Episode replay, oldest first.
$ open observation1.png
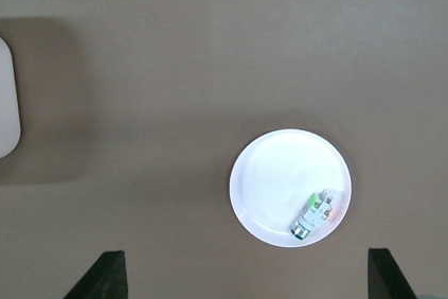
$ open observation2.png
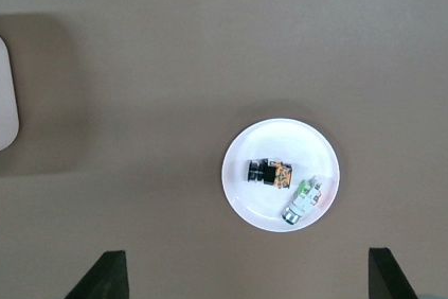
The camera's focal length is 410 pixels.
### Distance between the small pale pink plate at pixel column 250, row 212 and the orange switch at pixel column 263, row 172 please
Approximately 77 mm.

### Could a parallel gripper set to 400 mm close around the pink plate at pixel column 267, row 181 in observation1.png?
Yes.

